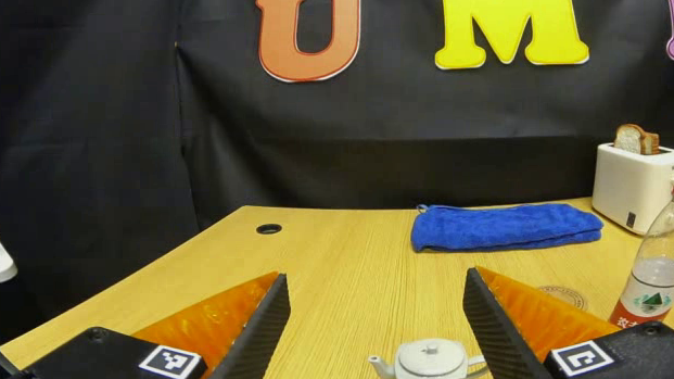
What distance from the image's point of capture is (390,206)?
0.789 meters

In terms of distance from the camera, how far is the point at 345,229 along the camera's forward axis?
0.688 m

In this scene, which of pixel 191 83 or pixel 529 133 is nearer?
pixel 529 133

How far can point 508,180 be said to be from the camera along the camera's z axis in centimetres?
68.2

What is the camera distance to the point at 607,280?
360 millimetres

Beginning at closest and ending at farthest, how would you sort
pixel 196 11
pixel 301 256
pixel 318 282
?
pixel 318 282, pixel 301 256, pixel 196 11

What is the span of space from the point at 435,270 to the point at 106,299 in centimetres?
49.2

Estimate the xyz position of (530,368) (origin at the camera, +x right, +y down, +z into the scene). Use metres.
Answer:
(0.047, 0.056, 0.069)

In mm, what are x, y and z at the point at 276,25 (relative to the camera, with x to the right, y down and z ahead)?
(-164, -457, 771)

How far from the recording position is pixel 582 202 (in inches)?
24.97

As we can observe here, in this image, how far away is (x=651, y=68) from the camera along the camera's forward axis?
1.567ft

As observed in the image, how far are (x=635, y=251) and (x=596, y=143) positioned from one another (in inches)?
12.06

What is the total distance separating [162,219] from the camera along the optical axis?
0.885 metres

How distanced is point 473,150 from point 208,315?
26.44 inches

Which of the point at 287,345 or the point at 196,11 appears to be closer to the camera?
the point at 287,345

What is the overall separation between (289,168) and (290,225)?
0.584 feet

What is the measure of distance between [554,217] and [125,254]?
3.283ft

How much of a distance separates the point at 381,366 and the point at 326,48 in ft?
2.385

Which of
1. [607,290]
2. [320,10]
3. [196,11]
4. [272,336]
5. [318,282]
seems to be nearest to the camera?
[272,336]

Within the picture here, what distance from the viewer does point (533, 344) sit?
8.2cm

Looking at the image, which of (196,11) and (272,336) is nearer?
(272,336)

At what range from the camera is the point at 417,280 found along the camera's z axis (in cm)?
47.8

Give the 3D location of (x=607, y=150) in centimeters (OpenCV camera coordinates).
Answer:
(52.5, -6.5, 52.6)
